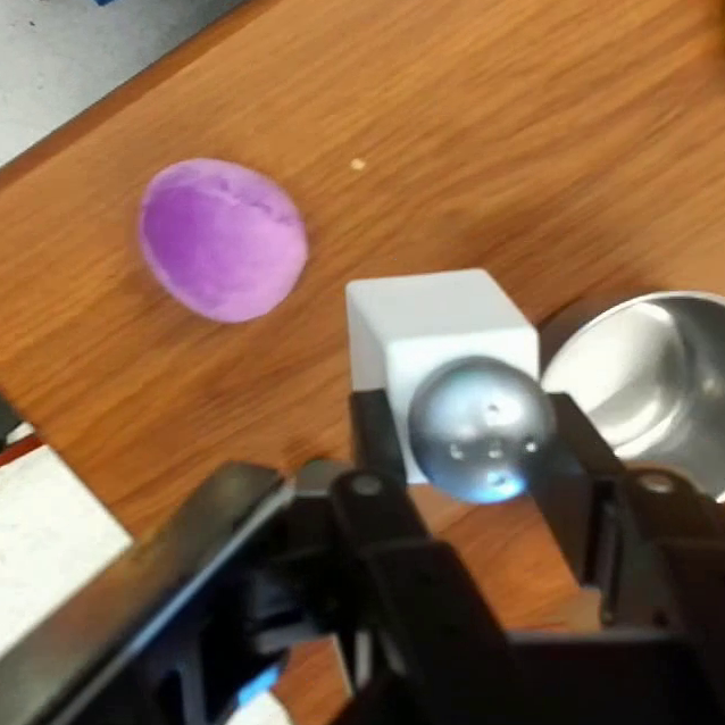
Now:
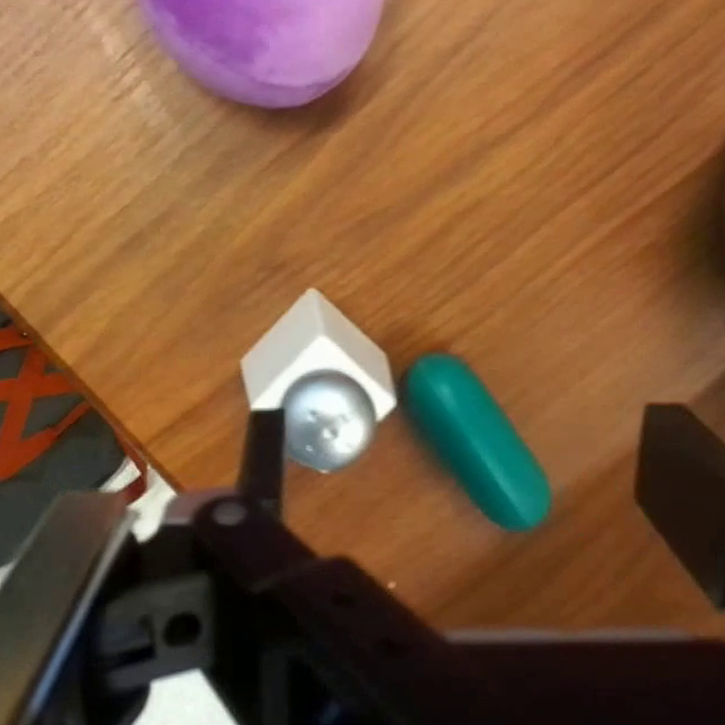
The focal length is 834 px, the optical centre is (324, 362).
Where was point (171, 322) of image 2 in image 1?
[134, 427]
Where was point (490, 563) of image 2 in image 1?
hidden
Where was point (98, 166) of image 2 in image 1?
[92, 320]
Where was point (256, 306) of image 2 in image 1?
[196, 420]
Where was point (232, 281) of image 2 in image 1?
[181, 403]
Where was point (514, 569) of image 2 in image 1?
hidden
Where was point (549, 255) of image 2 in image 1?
hidden
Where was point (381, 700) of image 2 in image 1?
on the gripper
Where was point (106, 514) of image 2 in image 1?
on the gripper
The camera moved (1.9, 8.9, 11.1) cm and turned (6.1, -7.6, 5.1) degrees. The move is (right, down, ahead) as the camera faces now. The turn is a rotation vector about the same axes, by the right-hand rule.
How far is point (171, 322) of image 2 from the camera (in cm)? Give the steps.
Same point in image 1: (134, 427)
Lens distortion: small
Corrected for the turn = (134, 427) rotated by (-6.1, 7.6, -5.1) degrees = (256, 527)
Shift in y = 527 − 322 = 205 px
Pixels from centre = 527 − 362 = 165 px
Depth = (focal length × move down − pixels from centre × move ahead) / shift = (834 × 8.9 − 165 × 11.1) / 205 = (7422.6 − 1831.5) / 205 = 5591.1 / 205 = 27.3 cm
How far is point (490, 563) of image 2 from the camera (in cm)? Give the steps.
Same point in image 1: hidden, so can't triangulate
Estimated depth ≈ 29.7 cm
